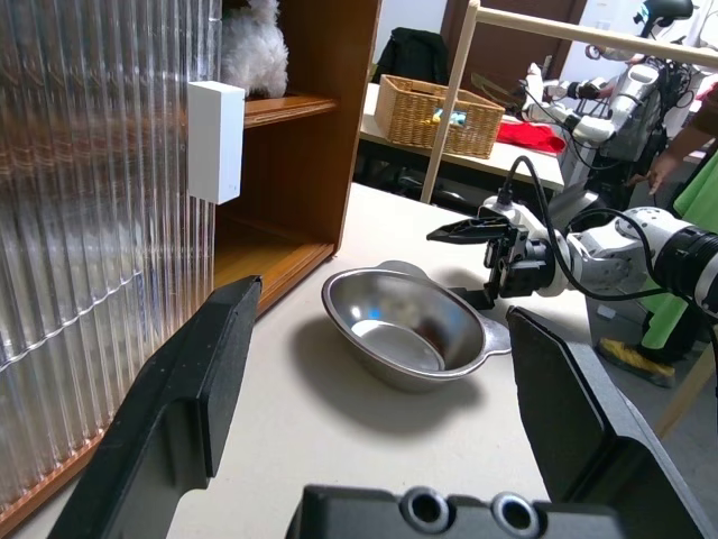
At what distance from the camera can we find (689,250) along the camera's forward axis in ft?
1.225

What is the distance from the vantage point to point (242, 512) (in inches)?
8.88

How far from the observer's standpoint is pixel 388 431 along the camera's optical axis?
0.298m

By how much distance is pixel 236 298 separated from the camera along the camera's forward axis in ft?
0.294

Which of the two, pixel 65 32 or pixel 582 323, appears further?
pixel 582 323

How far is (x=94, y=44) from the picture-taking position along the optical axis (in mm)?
146

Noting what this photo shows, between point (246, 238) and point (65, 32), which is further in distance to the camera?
point (246, 238)

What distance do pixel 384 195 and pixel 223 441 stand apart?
67.2 centimetres

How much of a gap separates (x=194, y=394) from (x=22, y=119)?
122 millimetres

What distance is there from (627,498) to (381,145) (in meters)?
1.091

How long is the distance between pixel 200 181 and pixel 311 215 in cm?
26.7

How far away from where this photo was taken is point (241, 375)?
94mm

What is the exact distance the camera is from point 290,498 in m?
0.238

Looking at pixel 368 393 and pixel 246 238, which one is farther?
pixel 246 238

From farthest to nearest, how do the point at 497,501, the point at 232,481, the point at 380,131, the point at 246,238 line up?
1. the point at 380,131
2. the point at 246,238
3. the point at 232,481
4. the point at 497,501

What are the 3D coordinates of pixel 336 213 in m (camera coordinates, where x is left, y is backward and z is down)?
(0.024, -0.464, -0.060)

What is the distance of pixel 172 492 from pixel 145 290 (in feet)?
0.533

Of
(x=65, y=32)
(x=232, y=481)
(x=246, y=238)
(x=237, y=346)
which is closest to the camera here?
(x=237, y=346)

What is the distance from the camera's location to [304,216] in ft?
1.560

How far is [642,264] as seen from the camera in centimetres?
41.4

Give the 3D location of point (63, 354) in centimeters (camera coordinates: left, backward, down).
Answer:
(12.2, -18.0, 3.4)

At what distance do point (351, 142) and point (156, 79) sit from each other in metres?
0.255

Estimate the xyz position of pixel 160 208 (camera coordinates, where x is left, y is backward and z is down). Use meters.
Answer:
(0.092, -0.204, -0.029)
